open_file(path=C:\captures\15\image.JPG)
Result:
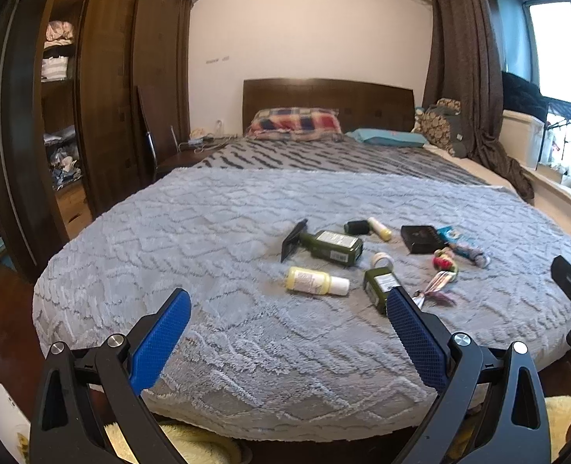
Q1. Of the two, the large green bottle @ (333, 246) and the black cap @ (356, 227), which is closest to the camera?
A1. the large green bottle

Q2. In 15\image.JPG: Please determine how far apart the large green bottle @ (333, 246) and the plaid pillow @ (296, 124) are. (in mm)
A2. 1349 mm

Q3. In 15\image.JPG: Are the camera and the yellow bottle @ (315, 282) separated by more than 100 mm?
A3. yes

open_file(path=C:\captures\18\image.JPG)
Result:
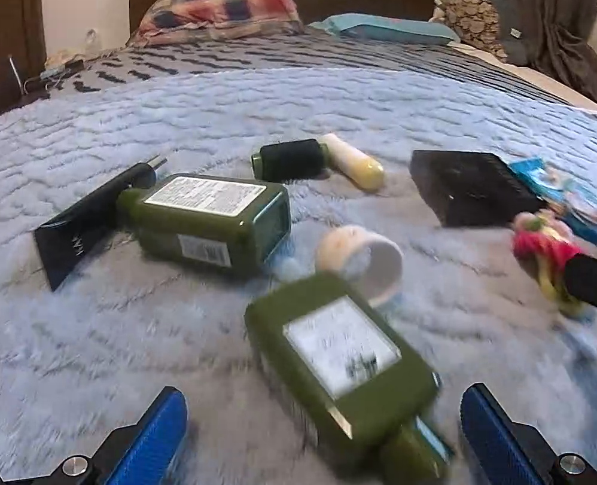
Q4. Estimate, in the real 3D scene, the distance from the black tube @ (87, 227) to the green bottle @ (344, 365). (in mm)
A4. 160 mm

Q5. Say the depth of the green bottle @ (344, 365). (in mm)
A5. 101 mm

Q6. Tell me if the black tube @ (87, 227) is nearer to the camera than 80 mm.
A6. no

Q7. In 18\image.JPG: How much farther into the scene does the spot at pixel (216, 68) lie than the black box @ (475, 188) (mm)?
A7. 521 mm

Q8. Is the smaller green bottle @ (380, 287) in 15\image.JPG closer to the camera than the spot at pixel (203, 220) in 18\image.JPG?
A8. no

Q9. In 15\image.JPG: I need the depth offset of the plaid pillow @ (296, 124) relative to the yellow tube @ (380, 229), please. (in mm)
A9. 1060 mm

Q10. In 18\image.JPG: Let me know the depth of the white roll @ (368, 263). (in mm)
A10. 148 mm

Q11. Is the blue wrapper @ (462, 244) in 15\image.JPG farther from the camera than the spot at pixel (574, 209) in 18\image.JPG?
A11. yes

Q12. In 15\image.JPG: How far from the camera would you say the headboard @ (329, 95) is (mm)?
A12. 1671 mm

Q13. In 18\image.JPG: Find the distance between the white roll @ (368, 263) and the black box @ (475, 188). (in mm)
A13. 108 mm

